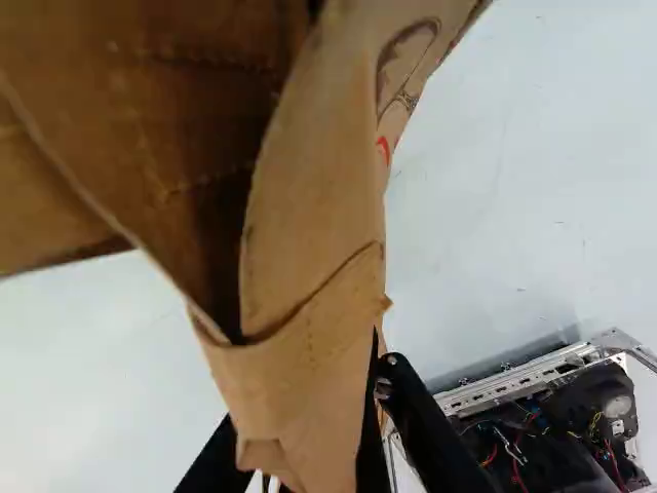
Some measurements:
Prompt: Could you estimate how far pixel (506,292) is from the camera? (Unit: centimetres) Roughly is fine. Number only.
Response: 54

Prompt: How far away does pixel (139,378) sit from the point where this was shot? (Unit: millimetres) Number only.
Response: 659

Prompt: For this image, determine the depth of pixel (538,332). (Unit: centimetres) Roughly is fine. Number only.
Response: 57

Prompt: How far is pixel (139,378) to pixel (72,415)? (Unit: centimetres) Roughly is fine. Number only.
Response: 32

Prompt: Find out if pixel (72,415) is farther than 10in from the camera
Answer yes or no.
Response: Yes.

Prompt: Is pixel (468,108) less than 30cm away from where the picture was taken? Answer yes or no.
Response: No.

